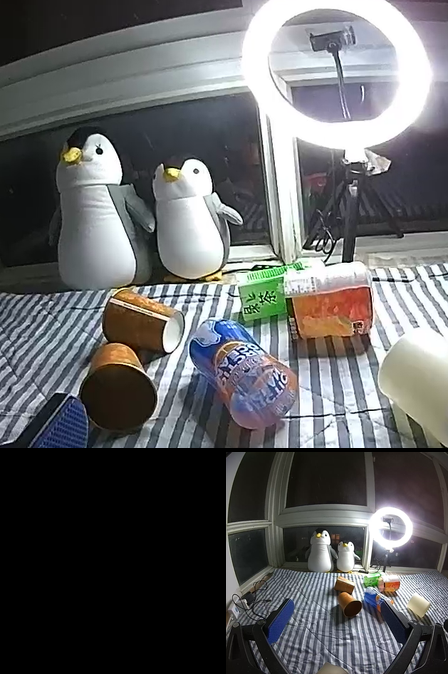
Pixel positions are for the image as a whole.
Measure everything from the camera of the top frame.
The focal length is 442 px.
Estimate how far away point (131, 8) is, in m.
0.675
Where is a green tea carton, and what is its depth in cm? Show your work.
Position in the image: (263, 295)
Edge pixels: (267, 268), (275, 315)
Apparent size = √((275 - 267)² + (315 - 268)²) = 48 px
Physical size ≈ 6.3 cm
Distance from the camera = focal length × physical size / apparent size = 442 × 6.3 / 48 = 58.0 cm
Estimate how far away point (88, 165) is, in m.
0.688
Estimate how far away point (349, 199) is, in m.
0.694
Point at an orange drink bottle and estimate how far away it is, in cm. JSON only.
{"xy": [246, 377], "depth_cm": 36.8}
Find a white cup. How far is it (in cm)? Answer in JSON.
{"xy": [436, 385], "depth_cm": 32.2}
